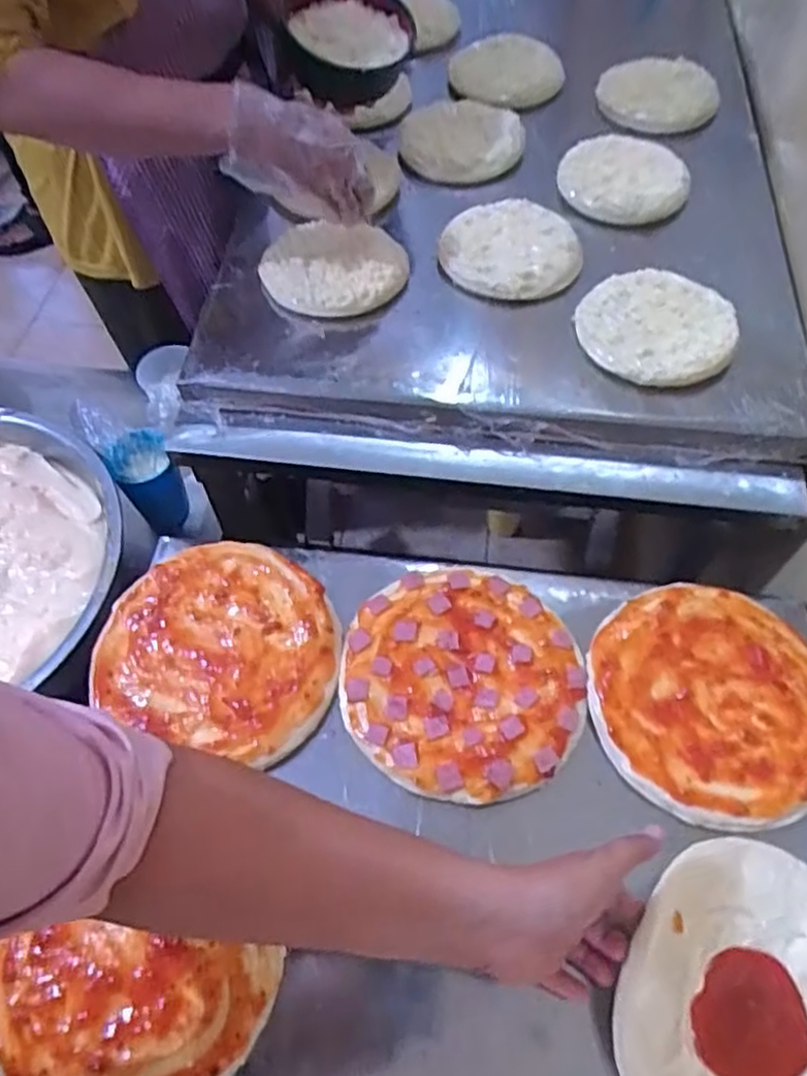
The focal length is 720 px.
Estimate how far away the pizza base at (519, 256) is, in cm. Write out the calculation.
Opposite edges: (437, 250), (582, 250)
True span ≈ 15.4 cm
Apparent span = 582 − 437 = 145 px
Depth = focal length × true span ÷ apparent span = 720 × 15.4 ÷ 145 = 76.5 cm
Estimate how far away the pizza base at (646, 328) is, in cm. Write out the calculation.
Opposite edges: (574, 328), (739, 328)
True span ≈ 16.1 cm
Apparent span = 739 − 574 = 165 px
Depth = focal length × true span ÷ apparent span = 720 × 16.1 ÷ 165 = 70.3 cm
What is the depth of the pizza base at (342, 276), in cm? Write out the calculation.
Opposite edges: (257, 267), (409, 278)
True span ≈ 15.8 cm
Apparent span = √((409 − 257)² + (278 − 267)²) = 152 px
Depth = focal length × true span ÷ apparent span = 720 × 15.8 ÷ 152 = 74.8 cm
